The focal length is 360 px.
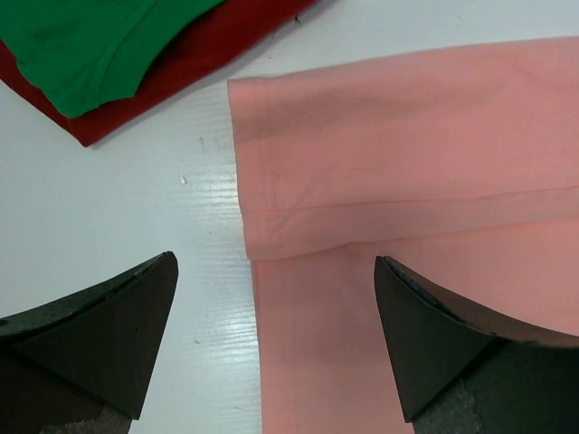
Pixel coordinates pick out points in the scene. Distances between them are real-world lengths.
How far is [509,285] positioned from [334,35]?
0.21 metres

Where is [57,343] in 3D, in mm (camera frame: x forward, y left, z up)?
(73, 48, -26)

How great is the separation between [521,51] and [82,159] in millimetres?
311

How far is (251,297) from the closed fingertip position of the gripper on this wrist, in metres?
0.11

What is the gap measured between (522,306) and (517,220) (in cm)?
5.9

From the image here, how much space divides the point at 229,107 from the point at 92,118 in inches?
3.51

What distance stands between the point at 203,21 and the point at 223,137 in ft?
0.24

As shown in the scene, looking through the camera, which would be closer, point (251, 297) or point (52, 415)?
point (52, 415)

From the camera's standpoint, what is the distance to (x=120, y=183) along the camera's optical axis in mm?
253

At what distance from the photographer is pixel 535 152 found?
0.769 ft

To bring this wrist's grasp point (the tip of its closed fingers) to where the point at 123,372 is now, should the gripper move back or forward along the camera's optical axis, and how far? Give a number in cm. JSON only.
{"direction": "back", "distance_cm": 4.7}

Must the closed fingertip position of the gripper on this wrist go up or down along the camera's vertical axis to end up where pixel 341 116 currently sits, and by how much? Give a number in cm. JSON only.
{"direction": "up", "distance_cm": 8.9}

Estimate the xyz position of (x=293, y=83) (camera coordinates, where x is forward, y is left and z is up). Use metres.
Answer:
(0.245, -0.004, 0.094)

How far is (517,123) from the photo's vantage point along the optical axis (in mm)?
234

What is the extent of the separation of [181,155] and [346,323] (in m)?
0.17

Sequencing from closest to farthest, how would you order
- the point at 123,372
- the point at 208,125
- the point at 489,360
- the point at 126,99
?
the point at 489,360
the point at 123,372
the point at 126,99
the point at 208,125

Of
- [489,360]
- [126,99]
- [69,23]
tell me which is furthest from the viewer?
[126,99]

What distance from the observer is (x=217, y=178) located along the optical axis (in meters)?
0.25

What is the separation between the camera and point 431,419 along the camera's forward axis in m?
0.09

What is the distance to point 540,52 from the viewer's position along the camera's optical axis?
231 millimetres

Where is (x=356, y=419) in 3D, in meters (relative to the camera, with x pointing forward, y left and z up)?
(0.249, -0.049, -0.143)

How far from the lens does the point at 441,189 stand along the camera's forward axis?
238mm

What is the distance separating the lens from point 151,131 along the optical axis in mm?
251

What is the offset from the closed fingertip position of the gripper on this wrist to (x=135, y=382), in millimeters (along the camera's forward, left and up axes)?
(-40, 42, -33)

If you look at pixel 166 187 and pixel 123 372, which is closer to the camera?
pixel 123 372

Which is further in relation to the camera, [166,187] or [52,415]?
[166,187]

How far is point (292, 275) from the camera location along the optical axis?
24.9 cm
